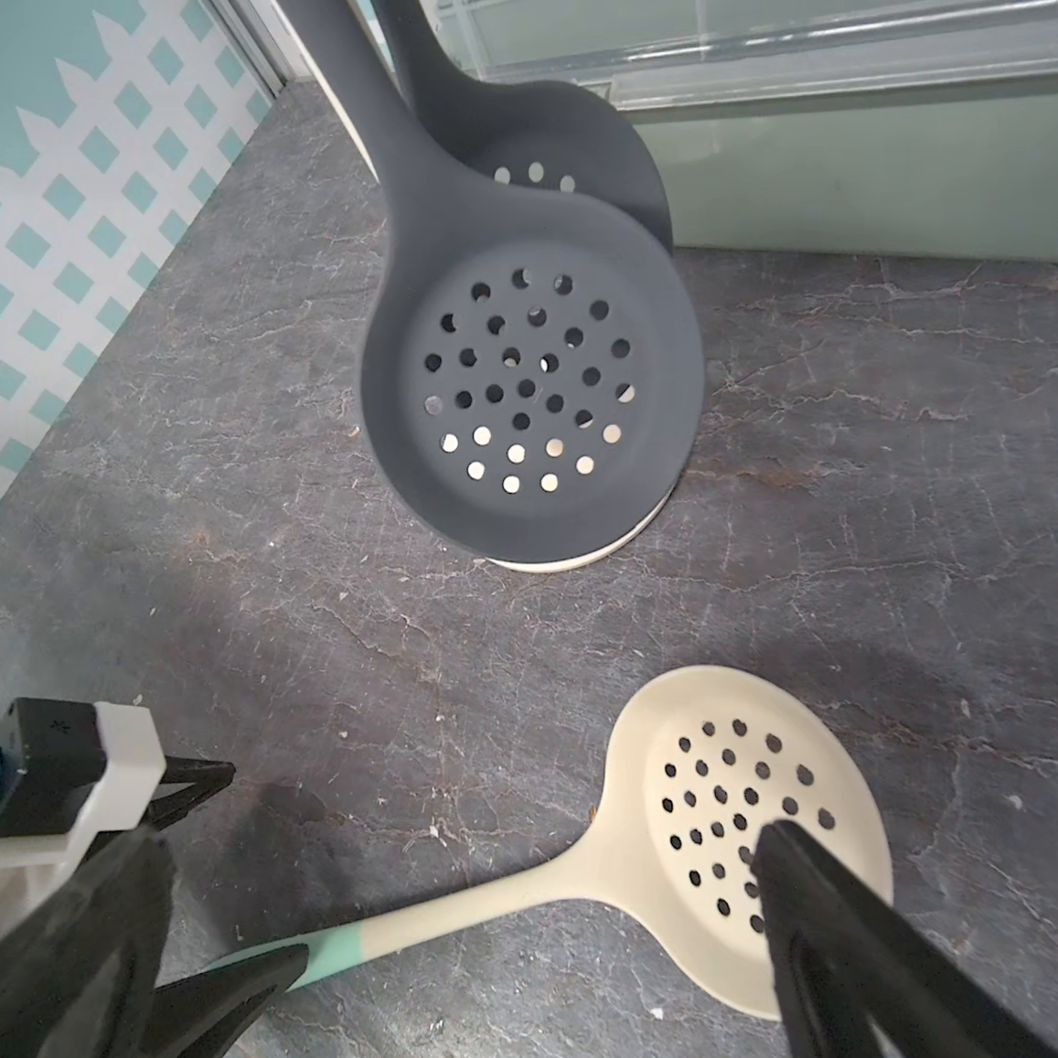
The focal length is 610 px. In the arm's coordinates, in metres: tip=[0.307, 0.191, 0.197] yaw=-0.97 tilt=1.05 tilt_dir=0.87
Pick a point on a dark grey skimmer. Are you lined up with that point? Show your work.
Dark grey skimmer: at (529, 381)
Going straight down, the gripper lands at: (657, 901)
Gap right in the image ~ 0.003 m
Gap up in the image ~ 0.130 m
Image right, in the arm's axes = (cos(yaw), sin(yaw)) = (cos(-0.97), sin(-0.97)) = (0.565, -0.825)
Image up, in the arm's axes = (-sin(yaw), cos(yaw)) = (0.825, 0.565)
Move = gap right * image right + gap up * image up = 0.003 * (0.565, -0.825) + 0.130 * (0.825, 0.565) = (0.109, 0.071) m
New position = tip + move = (0.307, 0.191) + (0.109, 0.071) = (0.416, 0.262) m
Distance to move = sqrt(0.109**2 + 0.071**2) = 0.130 m
Lined up (within 0.02 m)? 0.130 >= 0.02, so no
